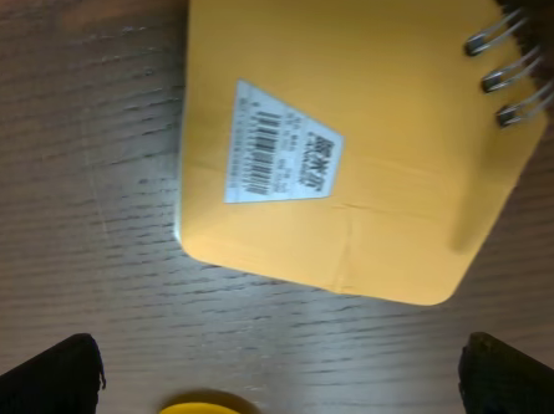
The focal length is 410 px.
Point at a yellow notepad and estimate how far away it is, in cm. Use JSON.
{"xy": [354, 162], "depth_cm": 9.4}
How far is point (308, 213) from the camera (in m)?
0.10
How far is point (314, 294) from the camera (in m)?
0.14
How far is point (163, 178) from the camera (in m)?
0.12
